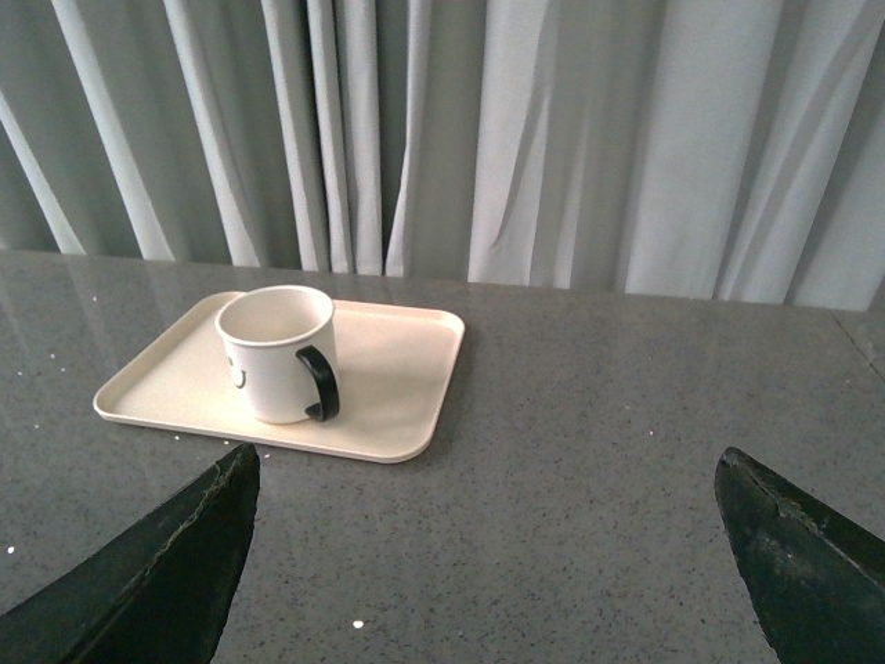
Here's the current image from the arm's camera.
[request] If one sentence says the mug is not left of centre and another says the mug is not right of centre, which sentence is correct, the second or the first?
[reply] the second
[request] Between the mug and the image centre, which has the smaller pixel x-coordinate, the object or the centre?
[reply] the object
